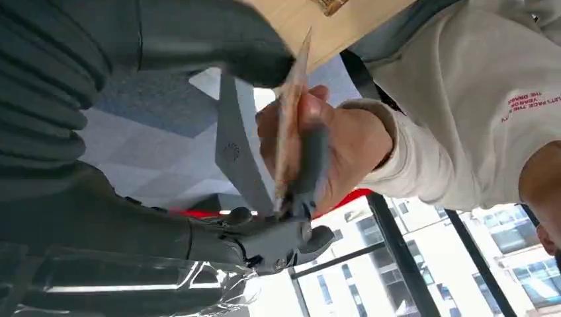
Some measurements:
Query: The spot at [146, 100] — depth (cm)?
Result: Close to 154.3 cm.
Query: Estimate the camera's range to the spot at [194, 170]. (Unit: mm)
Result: The depth is 2438 mm.
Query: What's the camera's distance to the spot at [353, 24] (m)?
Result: 0.513 m.
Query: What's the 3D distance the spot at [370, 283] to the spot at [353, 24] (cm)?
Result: My estimate is 334.3 cm.
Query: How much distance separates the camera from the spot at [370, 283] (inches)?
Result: That's 128.8 in.
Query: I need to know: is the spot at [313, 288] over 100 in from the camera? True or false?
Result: True
